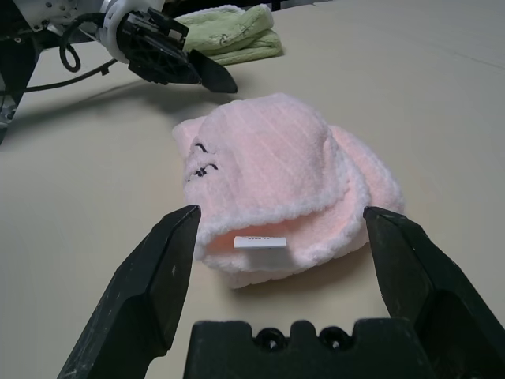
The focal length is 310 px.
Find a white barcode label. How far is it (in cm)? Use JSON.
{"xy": [241, 242], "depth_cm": 15.6}
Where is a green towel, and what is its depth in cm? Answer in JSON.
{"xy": [232, 35], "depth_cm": 45.6}
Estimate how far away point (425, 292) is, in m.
0.078
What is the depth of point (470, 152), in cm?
26.2
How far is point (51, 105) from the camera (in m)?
0.389
